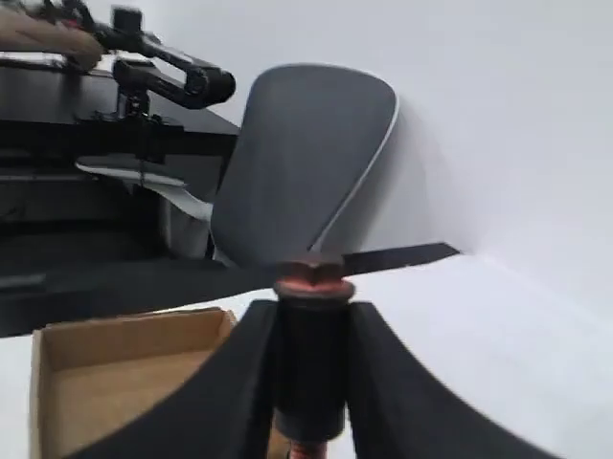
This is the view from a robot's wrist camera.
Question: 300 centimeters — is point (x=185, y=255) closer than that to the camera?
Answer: yes

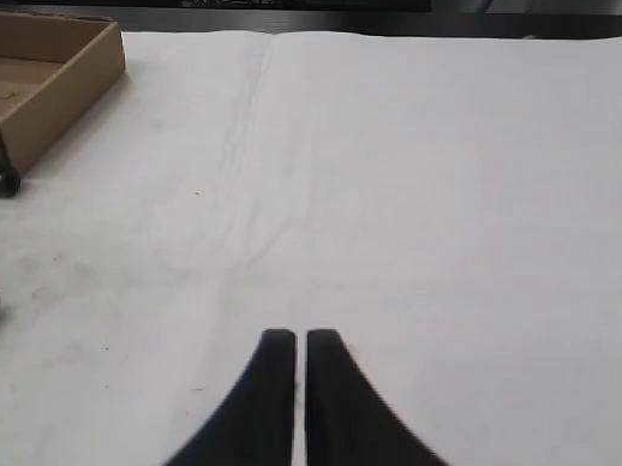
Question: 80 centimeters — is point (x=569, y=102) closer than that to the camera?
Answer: yes

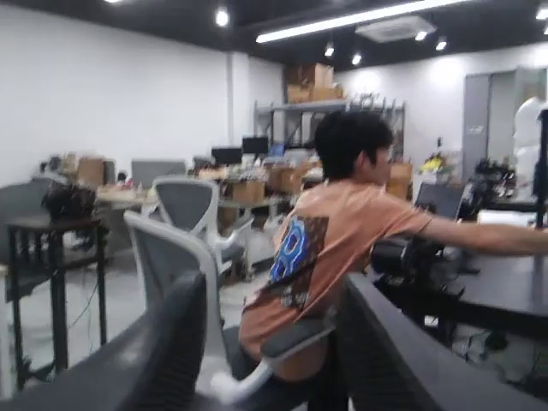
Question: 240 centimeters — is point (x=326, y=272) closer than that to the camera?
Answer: yes

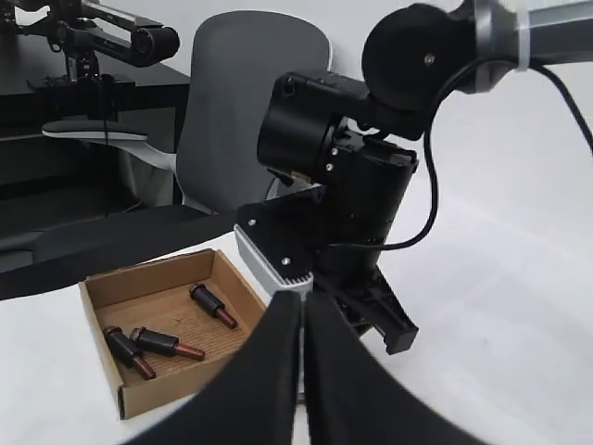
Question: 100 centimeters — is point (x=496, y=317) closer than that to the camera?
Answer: yes

